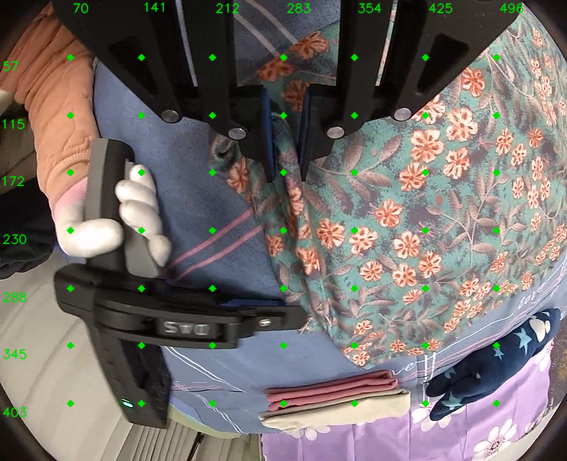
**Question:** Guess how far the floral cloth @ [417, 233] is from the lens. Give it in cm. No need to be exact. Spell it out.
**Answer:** Thirteen centimetres.

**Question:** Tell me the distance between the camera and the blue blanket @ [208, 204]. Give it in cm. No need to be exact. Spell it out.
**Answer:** Fifteen centimetres.

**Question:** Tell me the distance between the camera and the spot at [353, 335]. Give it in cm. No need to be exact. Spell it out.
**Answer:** Seventeen centimetres.

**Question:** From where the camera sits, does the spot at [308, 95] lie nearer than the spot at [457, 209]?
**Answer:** Yep.

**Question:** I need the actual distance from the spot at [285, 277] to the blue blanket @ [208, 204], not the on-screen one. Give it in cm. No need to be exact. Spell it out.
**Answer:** Eight centimetres.

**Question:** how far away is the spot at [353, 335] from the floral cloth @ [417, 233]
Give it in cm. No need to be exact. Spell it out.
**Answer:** Eleven centimetres.

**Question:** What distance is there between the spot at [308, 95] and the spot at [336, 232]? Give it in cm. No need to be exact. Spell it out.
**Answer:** Nine centimetres.

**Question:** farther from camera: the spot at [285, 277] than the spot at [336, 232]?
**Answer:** Yep.

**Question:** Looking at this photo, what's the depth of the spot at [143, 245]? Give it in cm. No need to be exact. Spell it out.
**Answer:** Thirteen centimetres.

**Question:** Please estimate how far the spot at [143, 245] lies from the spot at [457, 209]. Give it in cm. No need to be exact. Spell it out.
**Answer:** Twenty-two centimetres.

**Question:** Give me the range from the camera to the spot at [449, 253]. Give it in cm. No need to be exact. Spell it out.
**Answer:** Fourteen centimetres.

